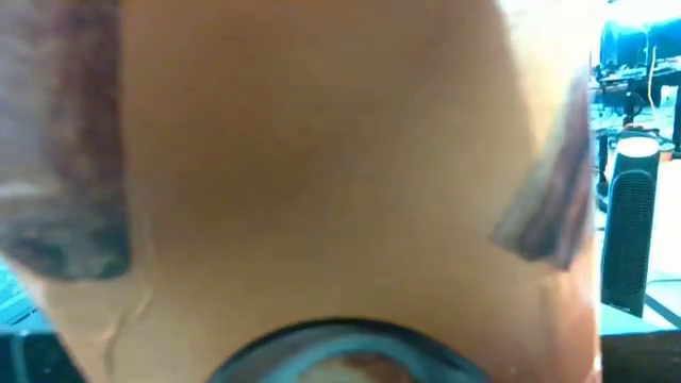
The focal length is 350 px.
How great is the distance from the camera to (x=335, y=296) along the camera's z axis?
0.060 metres

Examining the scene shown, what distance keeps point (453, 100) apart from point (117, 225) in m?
0.061

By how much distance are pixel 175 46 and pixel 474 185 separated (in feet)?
0.176

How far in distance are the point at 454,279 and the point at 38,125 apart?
7.5cm

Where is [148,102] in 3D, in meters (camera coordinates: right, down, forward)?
(-0.030, -0.014, 0.054)

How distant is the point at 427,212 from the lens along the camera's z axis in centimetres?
6.0

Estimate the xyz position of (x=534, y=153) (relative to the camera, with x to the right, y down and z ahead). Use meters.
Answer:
(0.035, -0.007, 0.061)

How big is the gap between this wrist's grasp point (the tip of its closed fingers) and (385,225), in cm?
5.2

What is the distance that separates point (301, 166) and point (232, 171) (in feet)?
0.037

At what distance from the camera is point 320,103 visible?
55 mm

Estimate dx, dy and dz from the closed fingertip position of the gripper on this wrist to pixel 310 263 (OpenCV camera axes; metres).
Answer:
(-0.015, -0.006, -0.050)

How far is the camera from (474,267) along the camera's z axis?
6.1cm

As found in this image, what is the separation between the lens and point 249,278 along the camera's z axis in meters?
0.059

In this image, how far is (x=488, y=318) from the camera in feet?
0.208

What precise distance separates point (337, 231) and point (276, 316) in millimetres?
19

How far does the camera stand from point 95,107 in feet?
0.178

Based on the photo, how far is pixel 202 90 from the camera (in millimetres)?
54

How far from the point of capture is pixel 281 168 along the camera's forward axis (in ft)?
0.186

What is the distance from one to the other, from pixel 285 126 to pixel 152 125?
2.1cm

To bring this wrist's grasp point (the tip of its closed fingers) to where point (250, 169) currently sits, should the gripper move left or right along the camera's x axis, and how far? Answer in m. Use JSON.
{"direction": "left", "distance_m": 0.025}

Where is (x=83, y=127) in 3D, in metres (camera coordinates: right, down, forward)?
(-0.041, -0.011, 0.055)
